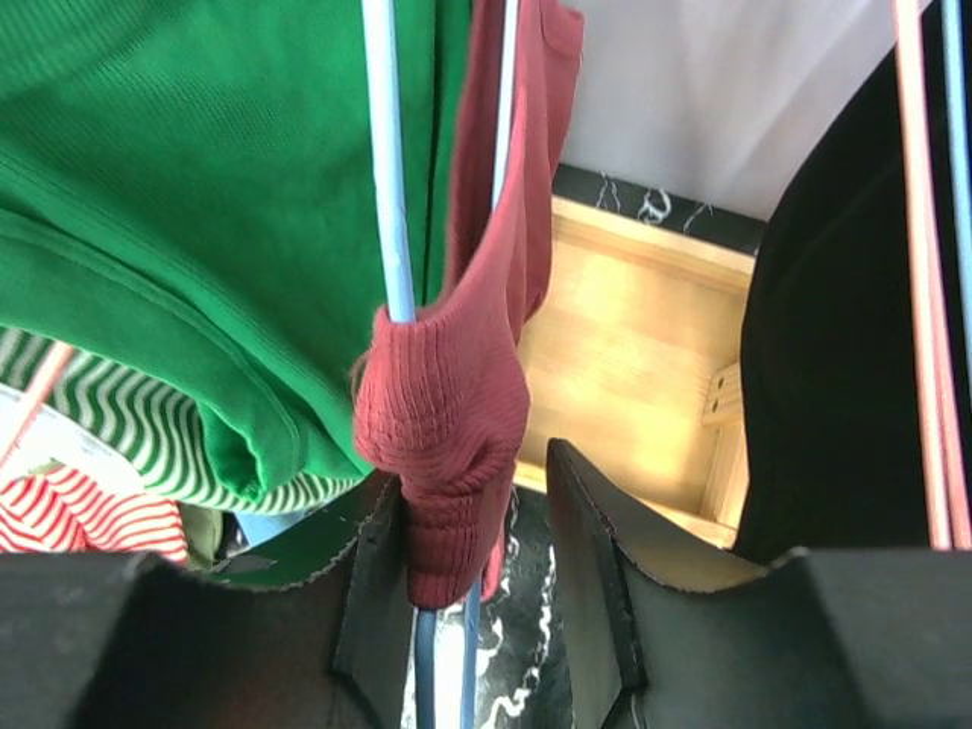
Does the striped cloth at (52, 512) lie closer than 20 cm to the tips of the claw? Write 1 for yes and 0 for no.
0
